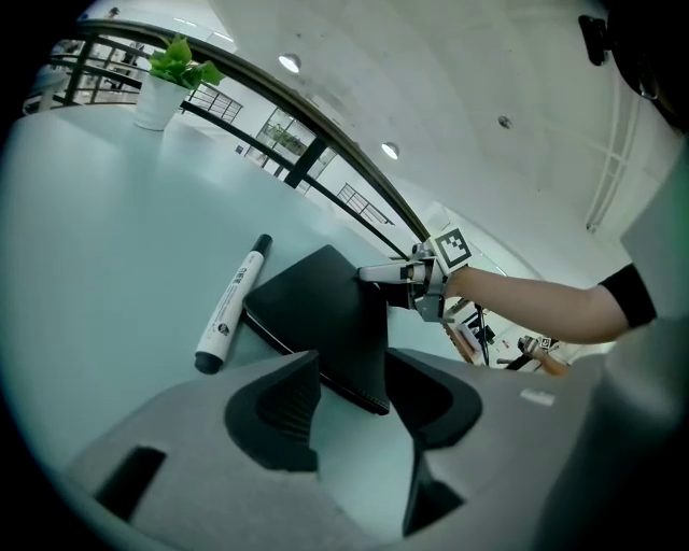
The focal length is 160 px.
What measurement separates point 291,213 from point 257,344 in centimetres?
28.8

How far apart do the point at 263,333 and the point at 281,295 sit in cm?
3.9

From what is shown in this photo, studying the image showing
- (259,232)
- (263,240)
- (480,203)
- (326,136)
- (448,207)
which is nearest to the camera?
(263,240)

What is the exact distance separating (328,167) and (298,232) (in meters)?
6.997

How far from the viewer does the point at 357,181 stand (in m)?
5.720

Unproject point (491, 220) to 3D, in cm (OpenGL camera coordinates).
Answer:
(269.9, 102.2, -247.0)

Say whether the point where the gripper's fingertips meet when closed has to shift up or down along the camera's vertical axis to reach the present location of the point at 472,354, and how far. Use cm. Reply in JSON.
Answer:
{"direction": "down", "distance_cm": 44.1}

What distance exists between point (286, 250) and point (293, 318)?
0.380ft

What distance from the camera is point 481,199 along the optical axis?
2.643m

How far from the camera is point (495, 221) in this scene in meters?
2.398

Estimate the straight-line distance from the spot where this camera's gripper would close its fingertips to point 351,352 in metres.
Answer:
0.043

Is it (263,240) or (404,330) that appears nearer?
(263,240)

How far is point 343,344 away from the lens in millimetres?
146

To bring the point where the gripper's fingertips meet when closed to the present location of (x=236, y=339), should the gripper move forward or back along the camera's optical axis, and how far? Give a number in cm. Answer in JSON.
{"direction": "back", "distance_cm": 2.1}

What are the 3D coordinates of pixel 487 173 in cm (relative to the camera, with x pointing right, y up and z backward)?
(293.0, 214.1, -255.6)

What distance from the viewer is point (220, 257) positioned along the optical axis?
0.124m

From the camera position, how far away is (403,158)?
444.3 centimetres

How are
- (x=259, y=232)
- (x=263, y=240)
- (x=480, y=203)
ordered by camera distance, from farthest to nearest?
(x=480, y=203), (x=259, y=232), (x=263, y=240)

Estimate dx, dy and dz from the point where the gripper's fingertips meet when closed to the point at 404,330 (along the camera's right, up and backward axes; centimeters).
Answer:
(9.7, -6.0, -19.1)

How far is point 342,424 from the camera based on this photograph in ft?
0.314

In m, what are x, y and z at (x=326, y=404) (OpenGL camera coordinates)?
(-0.018, -0.098, -0.102)

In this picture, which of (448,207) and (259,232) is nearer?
(259,232)

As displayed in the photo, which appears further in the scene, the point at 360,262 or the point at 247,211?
the point at 360,262

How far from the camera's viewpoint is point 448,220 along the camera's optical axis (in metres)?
4.311

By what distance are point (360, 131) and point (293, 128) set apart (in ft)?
7.757

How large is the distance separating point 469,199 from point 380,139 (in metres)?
3.523

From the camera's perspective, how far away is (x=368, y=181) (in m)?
0.713
